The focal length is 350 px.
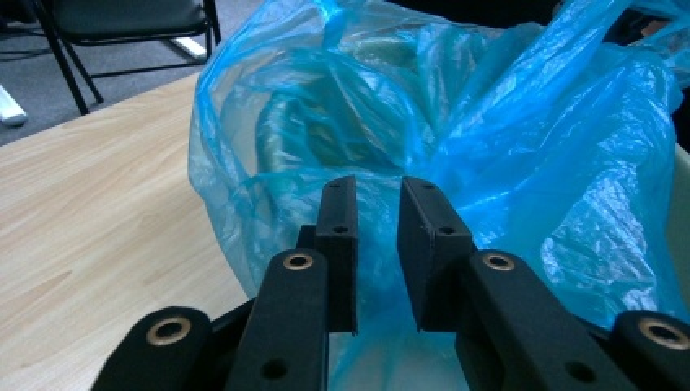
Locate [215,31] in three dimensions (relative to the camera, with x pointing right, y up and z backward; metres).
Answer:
(-0.392, 0.496, -1.063)

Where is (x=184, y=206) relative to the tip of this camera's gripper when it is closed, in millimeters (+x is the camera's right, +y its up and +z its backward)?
(-173, -3, -246)

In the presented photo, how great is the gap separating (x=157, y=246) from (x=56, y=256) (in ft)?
0.267

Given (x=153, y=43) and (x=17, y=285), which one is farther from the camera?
(x=153, y=43)

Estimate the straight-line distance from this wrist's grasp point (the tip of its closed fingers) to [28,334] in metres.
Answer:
0.306

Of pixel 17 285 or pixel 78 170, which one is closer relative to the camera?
pixel 17 285

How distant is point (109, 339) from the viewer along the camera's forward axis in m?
0.270

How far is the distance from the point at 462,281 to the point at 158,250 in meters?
0.320

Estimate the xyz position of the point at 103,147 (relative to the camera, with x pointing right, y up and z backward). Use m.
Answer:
(-0.275, 0.055, -0.398)

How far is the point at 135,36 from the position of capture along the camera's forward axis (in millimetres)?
948

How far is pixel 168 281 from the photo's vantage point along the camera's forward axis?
0.306 meters

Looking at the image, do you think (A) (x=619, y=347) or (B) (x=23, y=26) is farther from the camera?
(B) (x=23, y=26)

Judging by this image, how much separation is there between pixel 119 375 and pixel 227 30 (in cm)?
212.6

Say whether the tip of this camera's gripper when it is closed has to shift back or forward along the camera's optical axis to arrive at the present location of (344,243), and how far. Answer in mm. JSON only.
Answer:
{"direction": "back", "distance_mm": 38}

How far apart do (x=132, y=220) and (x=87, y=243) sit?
1.61 inches

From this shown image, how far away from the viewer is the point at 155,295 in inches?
11.67

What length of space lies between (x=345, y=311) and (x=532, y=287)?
40mm

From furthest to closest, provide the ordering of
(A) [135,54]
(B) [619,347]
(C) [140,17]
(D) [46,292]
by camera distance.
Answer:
(A) [135,54], (C) [140,17], (D) [46,292], (B) [619,347]

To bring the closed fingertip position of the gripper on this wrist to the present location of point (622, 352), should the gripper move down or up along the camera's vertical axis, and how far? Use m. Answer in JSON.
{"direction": "down", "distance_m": 0.018}

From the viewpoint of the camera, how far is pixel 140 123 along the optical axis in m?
0.434

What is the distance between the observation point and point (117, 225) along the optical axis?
33.4 cm

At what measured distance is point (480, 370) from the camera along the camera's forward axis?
0.065m

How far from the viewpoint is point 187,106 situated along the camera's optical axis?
0.465m

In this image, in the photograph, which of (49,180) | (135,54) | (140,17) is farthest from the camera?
(135,54)

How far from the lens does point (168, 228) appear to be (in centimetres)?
34.0

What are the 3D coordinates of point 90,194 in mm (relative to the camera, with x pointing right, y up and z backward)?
(-257, 1, -354)

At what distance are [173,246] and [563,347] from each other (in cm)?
33.8
